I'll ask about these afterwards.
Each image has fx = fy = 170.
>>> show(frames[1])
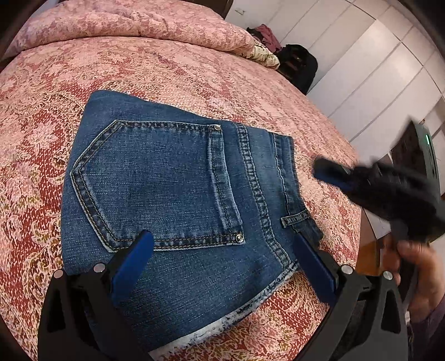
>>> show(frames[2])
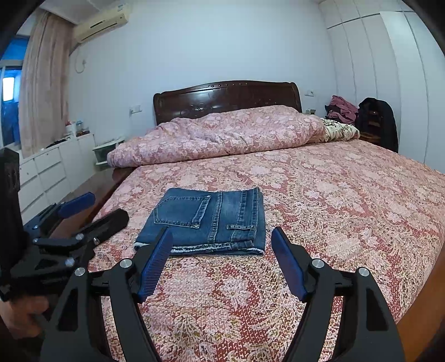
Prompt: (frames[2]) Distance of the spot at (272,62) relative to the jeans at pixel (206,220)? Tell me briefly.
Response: Around 234.1 cm.

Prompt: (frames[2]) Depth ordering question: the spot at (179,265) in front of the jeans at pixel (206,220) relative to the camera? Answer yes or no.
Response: Yes.

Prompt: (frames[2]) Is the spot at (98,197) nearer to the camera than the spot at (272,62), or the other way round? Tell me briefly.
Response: Looks like the spot at (98,197).

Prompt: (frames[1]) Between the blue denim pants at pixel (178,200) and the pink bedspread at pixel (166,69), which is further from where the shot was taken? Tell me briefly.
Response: The pink bedspread lies farther out.

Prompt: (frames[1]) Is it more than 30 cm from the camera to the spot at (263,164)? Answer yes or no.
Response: No.

